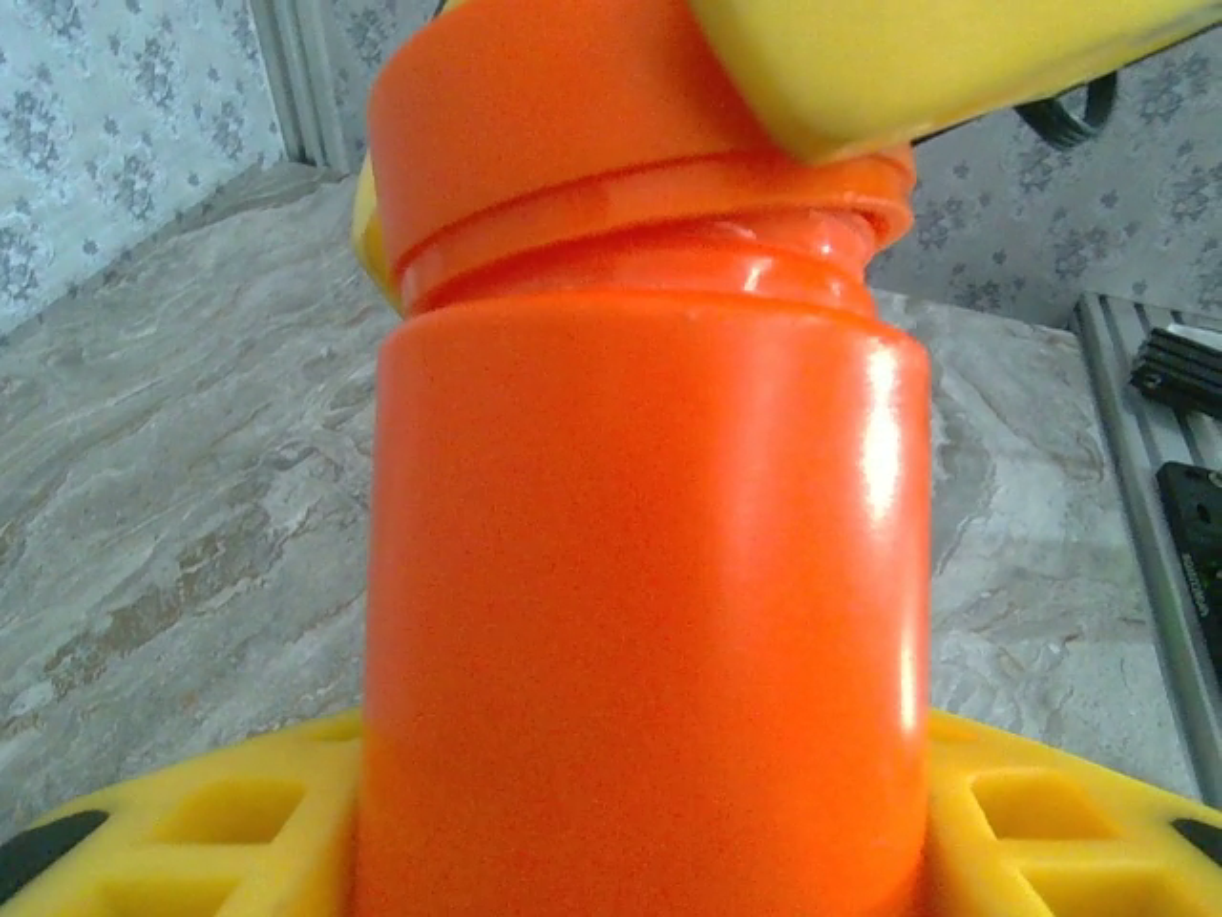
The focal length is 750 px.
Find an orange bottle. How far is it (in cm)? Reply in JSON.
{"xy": [646, 702], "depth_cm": 5.2}
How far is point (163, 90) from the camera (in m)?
0.569
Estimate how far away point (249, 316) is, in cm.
52.3
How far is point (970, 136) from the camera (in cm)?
58.0
